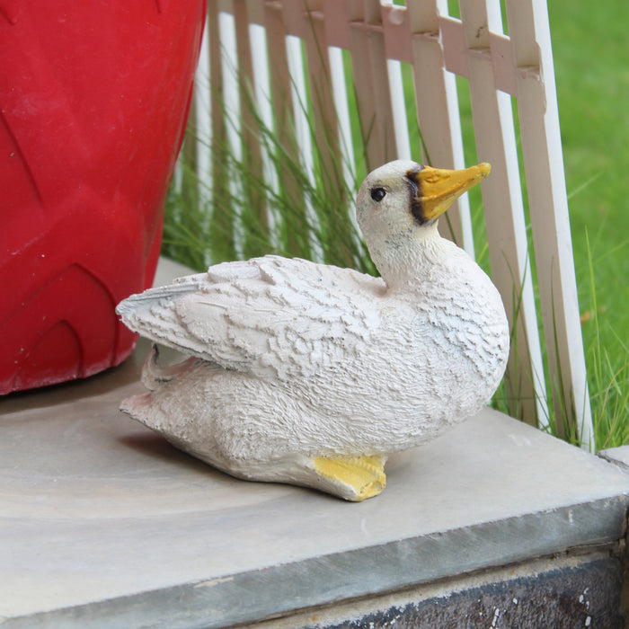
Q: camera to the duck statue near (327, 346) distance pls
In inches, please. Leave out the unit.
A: 36.3
